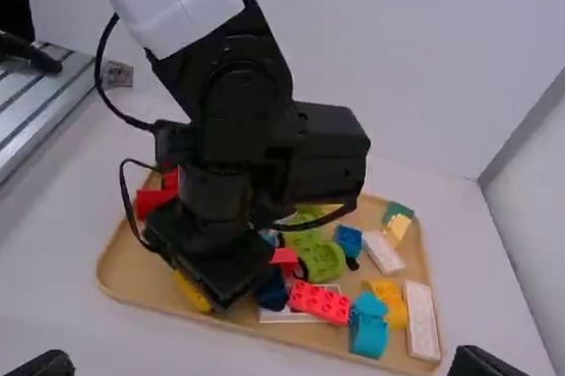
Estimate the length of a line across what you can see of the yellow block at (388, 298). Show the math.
Actual size: about 5.7 cm
Edge pixels: (376, 280), (406, 324)
Apparent size = sqrt((406 - 376)^2 + (324 - 280)^2) = 53 px
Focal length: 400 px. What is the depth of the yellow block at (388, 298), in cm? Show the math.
Distance from the camera = focal length * actual size / apparent size = 400 * 5.7 / 53 = 43.0 cm
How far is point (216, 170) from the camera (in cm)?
24.7
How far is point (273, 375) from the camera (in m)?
0.381
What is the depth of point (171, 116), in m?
0.642
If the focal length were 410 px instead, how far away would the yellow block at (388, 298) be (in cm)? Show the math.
Distance from the camera = focal length * actual size / apparent size = 410 * 5.7 / 53 = 44.1 cm
